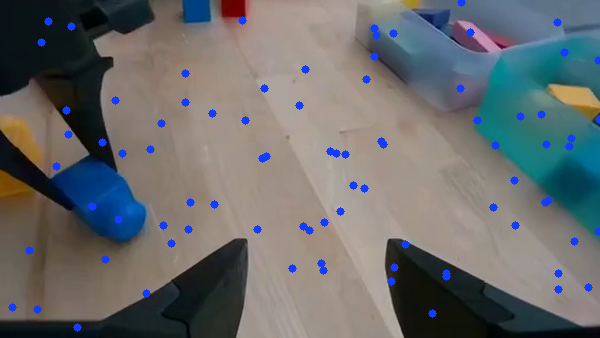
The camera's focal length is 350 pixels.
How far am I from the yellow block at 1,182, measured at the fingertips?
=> 24.5 centimetres
